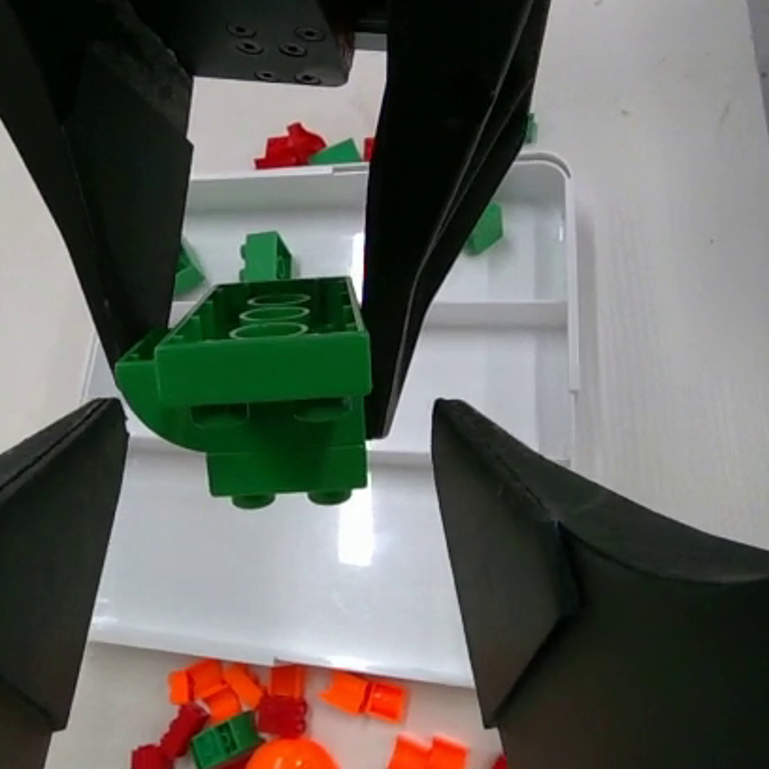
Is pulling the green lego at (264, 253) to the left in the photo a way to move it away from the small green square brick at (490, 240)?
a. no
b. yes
b. yes

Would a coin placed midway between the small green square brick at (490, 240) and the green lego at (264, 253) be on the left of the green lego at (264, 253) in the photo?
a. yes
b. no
b. no

